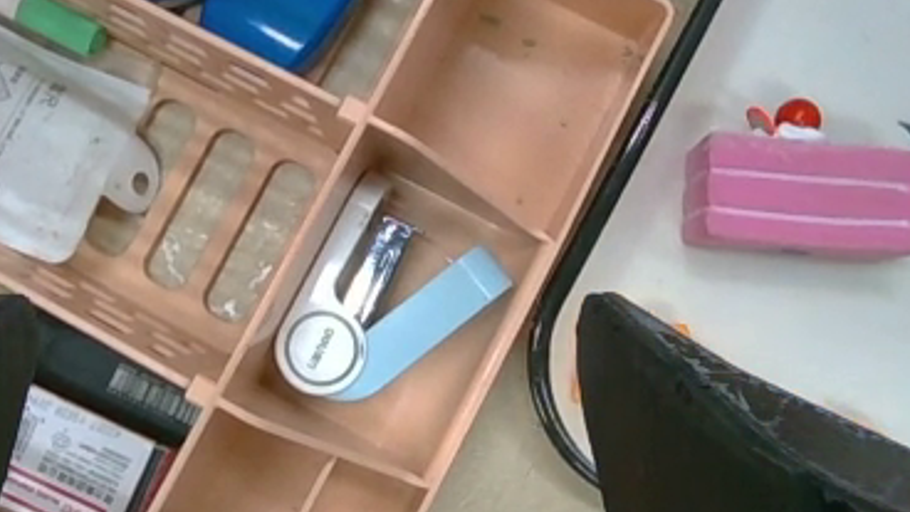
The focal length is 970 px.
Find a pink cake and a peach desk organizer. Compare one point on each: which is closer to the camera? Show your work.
Pink cake: pixel (757, 194), depth: about 29.4 cm
Peach desk organizer: pixel (483, 82), depth: about 33.4 cm
Depths: 29.4 < 33.4
Closer to the camera: pink cake
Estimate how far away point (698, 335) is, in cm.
31.4
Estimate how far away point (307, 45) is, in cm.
31.6
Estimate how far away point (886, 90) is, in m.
0.325
